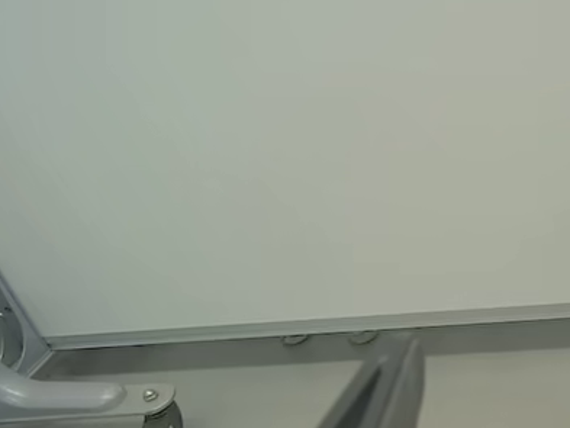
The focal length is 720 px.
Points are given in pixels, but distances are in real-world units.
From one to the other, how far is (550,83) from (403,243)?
24.0cm

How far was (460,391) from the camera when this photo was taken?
79.3 centimetres

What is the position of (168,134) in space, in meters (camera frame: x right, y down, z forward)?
(-0.110, -0.079, 0.824)

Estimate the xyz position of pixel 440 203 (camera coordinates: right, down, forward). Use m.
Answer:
(0.158, -0.013, 0.753)

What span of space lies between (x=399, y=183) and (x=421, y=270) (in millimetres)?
108

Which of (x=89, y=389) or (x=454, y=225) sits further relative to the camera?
(x=89, y=389)

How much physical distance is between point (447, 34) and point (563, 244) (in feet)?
0.809

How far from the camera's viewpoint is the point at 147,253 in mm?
913

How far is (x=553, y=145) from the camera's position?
679 millimetres

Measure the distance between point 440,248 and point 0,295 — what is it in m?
0.542

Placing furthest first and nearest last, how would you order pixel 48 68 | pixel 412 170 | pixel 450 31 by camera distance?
pixel 48 68, pixel 412 170, pixel 450 31

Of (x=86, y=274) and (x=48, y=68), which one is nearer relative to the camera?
(x=48, y=68)

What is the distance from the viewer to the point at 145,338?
98.5 centimetres

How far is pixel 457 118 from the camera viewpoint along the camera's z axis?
70.4cm

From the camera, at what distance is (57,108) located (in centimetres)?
85.4

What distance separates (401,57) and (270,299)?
338mm

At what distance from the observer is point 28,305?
101.5 cm

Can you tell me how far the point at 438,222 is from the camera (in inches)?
30.06

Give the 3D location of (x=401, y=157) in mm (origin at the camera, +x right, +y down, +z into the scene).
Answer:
(115, -59, 743)

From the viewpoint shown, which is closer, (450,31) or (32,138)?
(450,31)

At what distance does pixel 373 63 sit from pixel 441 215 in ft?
0.557

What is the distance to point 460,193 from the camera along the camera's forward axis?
0.738 metres

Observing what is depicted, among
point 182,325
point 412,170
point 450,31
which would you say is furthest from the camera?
point 182,325
